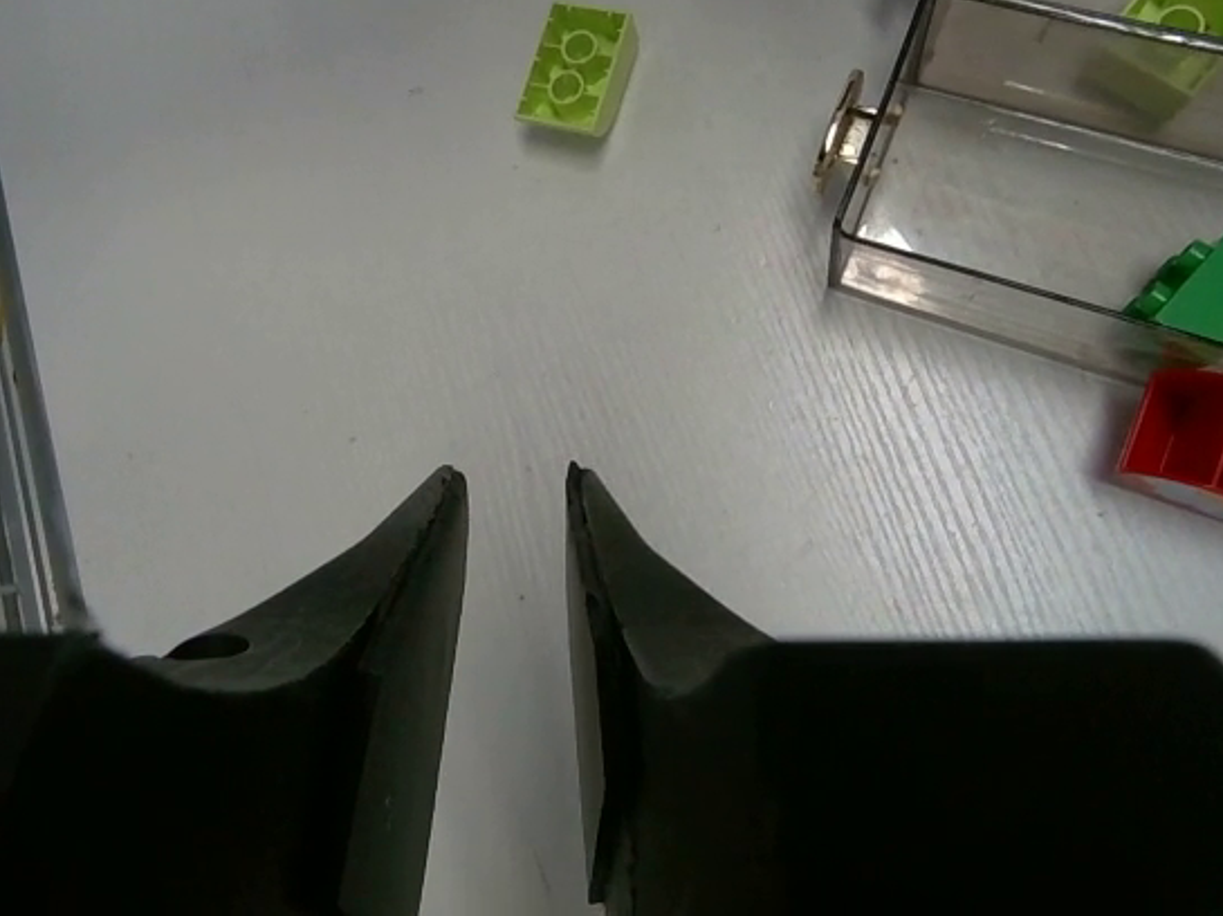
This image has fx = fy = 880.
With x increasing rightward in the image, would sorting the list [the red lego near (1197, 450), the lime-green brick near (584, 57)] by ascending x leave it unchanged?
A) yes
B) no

B

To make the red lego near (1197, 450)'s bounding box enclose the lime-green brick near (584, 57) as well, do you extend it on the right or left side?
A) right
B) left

B

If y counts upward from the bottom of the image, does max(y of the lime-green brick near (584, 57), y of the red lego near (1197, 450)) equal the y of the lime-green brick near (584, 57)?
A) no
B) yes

B

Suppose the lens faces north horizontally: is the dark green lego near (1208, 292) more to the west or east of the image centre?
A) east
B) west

A

